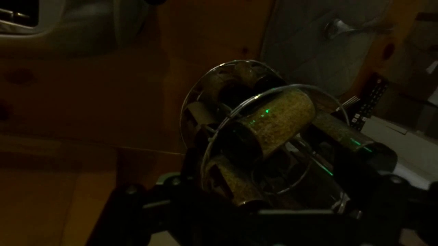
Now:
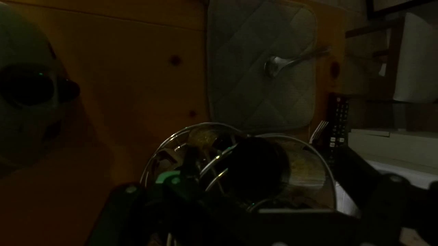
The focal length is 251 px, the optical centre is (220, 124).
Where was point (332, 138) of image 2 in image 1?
[357, 115]
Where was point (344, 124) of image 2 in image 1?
[373, 106]
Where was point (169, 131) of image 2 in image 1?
[220, 60]
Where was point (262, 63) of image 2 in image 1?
[324, 22]
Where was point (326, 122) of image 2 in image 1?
[358, 98]
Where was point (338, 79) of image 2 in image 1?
[387, 61]
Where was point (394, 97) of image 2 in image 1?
[429, 99]
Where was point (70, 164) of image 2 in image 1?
[134, 61]
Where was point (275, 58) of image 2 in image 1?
[339, 22]
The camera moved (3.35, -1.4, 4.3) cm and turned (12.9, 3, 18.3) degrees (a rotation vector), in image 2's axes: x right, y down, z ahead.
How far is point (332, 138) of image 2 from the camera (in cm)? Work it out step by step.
In image 1: (357, 115)
Lens distortion: small
With the camera's turn undone = (357, 115) rotated by (-12.9, -3, -18.3) degrees = (340, 131)
Shift in x = 340 - 332 = 8 px, too small to triangulate
Depth ≈ 46.0 cm
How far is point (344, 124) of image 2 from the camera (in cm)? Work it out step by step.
In image 1: (373, 106)
Lens distortion: small
With the camera's turn undone = (373, 106) rotated by (-12.9, -3, -18.3) degrees = (350, 118)
Shift in x = 350 - 344 = 6 px, too small to triangulate
Depth ≈ 46.7 cm
